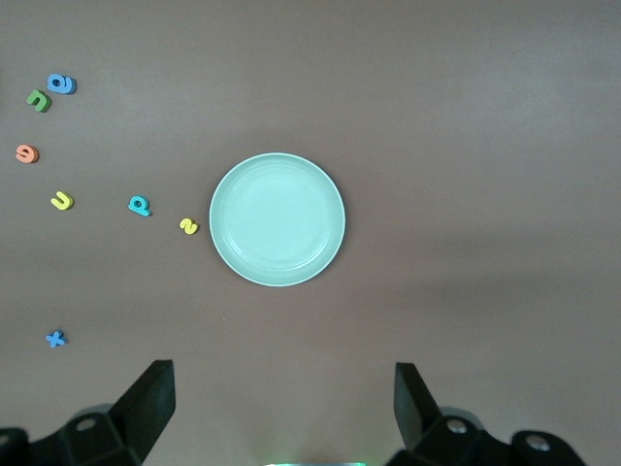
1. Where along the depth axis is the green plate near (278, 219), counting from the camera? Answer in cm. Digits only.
56.7
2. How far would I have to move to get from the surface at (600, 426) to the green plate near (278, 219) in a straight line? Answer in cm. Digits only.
66.1
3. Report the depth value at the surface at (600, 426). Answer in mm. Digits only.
649
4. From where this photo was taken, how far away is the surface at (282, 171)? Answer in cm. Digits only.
55.0
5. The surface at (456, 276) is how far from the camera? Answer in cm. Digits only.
59.3
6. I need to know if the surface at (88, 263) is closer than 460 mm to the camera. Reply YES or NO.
NO
